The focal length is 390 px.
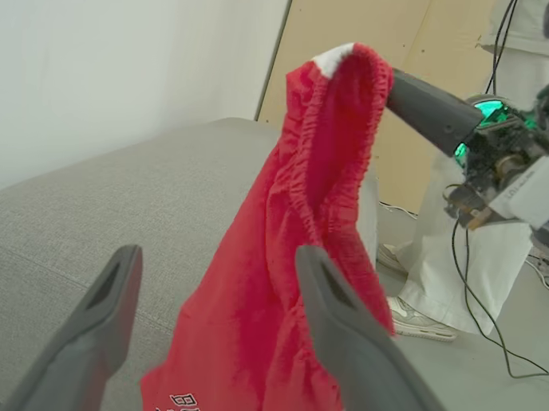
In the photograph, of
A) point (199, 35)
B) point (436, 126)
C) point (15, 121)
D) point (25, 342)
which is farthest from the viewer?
point (199, 35)

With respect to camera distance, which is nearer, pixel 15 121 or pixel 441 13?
pixel 15 121

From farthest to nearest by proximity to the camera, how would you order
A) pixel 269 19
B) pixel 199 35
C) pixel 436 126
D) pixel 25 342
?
pixel 269 19, pixel 199 35, pixel 25 342, pixel 436 126

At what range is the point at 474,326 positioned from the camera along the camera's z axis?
103.7cm

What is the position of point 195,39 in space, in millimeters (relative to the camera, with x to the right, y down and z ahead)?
(-217, -461, 1057)

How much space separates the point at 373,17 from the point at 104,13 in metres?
1.361

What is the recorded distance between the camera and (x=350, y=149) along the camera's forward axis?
21.6 centimetres

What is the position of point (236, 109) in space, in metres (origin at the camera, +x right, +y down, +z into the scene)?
(-0.158, -0.399, 1.614)

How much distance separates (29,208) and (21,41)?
0.283m

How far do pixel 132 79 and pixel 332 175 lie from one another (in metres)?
0.768

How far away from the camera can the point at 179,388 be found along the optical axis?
0.292 m

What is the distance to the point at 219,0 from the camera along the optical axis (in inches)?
43.32

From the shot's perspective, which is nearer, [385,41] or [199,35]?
[199,35]

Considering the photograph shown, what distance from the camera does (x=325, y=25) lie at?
5.760 ft

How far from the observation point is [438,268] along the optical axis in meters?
1.013

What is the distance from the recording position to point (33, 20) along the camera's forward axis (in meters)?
0.542

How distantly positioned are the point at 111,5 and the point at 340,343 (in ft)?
2.608

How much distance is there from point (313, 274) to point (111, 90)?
821mm

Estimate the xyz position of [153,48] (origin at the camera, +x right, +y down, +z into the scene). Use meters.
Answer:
(-0.281, -0.366, 0.877)

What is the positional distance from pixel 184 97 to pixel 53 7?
1.858ft

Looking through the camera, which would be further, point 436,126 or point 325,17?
point 325,17

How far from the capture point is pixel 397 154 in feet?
6.029

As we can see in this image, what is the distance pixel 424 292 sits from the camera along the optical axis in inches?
40.57
